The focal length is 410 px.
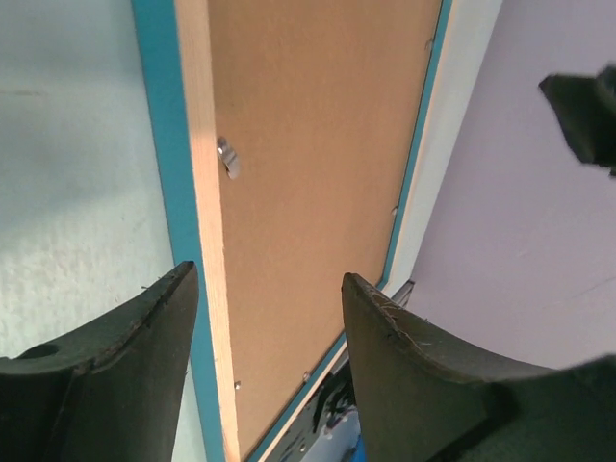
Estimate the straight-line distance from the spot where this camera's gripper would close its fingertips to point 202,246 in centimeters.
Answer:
5.3

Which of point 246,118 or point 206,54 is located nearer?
point 206,54

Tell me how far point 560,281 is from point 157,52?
797mm

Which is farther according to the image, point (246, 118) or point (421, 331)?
point (246, 118)

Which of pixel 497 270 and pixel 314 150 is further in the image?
pixel 497 270

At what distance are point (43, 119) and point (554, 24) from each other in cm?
77.2

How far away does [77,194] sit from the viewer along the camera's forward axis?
0.448 feet

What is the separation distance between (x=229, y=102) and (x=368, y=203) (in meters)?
0.245

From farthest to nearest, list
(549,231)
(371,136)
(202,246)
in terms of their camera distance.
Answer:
(549,231) → (371,136) → (202,246)

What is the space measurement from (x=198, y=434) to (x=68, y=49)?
0.839 feet

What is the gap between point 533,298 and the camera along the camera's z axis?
2.544ft

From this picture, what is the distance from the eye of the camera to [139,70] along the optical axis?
0.141m

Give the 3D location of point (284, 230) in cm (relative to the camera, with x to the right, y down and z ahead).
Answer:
(-1.6, 0.0, 27.8)

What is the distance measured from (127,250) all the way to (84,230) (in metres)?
0.024

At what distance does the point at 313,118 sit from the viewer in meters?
0.261

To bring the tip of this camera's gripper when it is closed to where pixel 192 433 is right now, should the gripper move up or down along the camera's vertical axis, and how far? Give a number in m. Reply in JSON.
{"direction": "down", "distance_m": 0.118}

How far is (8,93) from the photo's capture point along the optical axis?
107 millimetres

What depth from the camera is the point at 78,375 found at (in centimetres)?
5.8

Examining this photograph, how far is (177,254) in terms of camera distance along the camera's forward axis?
0.625 ft

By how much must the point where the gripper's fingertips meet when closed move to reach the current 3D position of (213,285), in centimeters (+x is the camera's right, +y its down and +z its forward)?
(-3.5, 0.9, 5.9)

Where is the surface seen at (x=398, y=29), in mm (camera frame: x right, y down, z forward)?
(72, -161, 335)

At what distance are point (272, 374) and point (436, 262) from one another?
1.893 feet

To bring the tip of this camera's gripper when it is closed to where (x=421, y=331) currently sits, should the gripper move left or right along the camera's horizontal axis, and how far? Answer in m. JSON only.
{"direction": "right", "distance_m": 0.038}

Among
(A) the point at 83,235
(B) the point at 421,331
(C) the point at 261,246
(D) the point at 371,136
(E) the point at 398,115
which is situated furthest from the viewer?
(E) the point at 398,115

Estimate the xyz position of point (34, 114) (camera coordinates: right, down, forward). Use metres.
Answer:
(-0.081, -0.035, 0.115)

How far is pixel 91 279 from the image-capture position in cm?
15.4

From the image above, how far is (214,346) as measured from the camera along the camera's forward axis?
0.227 meters
